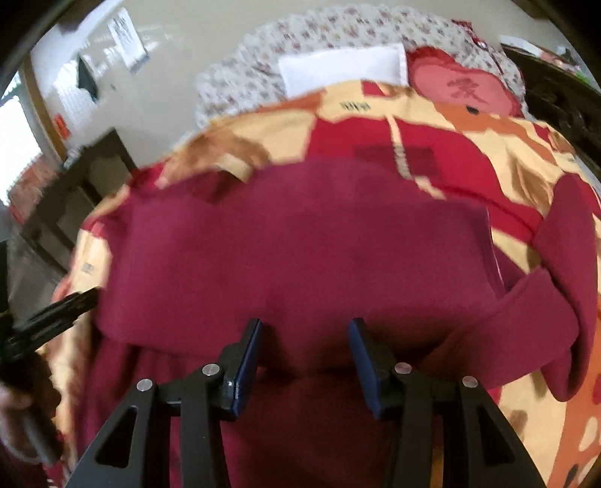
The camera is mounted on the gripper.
the spot at pixel column 201, row 166 z distance from camera ... 0.300 meters.
lens-to-spot at pixel column 283, row 226 distance ... 0.143 meters.
nearer the camera, the spot at pixel column 309, row 94 or the spot at pixel column 163, row 322 ... The spot at pixel column 163, row 322.
sensor-to-spot at pixel column 144, row 340 distance ... 0.135 meters.
the spot at pixel column 420, row 139 distance from viewpoint ... 0.261 meters.
